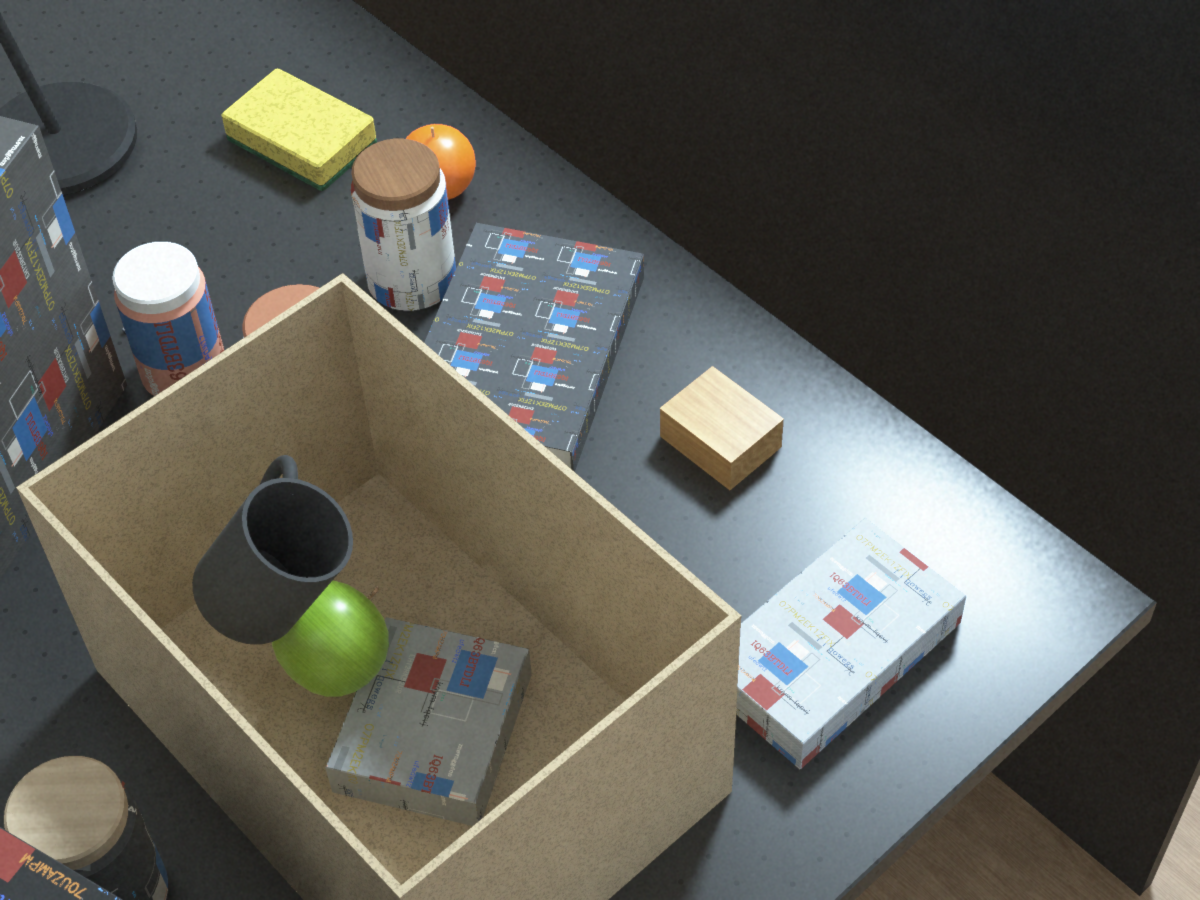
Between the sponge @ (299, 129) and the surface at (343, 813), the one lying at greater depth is the sponge @ (299, 129).
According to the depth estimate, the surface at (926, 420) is 191 cm from the camera.
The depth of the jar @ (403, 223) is 153 cm.
